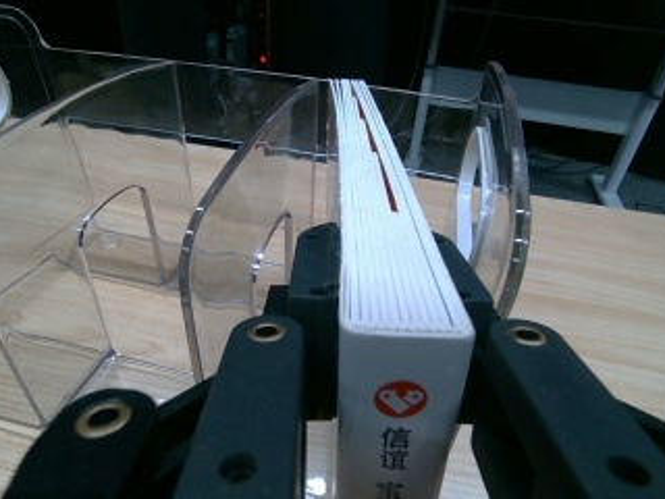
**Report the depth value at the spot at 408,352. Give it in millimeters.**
67 mm.

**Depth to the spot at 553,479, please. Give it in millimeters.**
52 mm.

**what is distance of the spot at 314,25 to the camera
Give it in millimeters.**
1569 mm.

